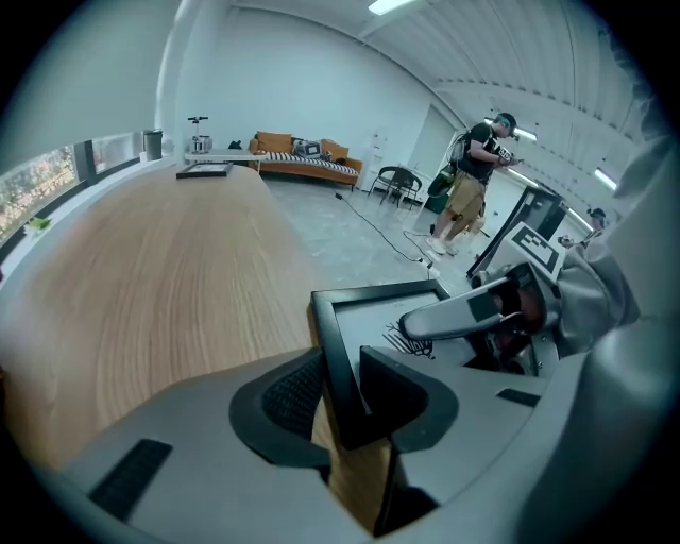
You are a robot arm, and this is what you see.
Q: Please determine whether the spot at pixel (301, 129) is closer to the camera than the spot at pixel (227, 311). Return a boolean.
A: False
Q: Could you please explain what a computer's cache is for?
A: A cache keeps recently or frequently used data close at hand so that the computer can get to it more quickly.
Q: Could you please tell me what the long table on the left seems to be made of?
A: It seems to be made of wood, or of a material with a wood-grain finish.
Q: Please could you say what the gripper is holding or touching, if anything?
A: The gripper's jaws are at the edge of a black rectangular frame and appear to be gripping it.
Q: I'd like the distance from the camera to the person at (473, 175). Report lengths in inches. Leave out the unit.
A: 46.4
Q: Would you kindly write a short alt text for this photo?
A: Fisheye view from a gripper at a long table in a bright white room, with an orange sofa and a standing person in the background.
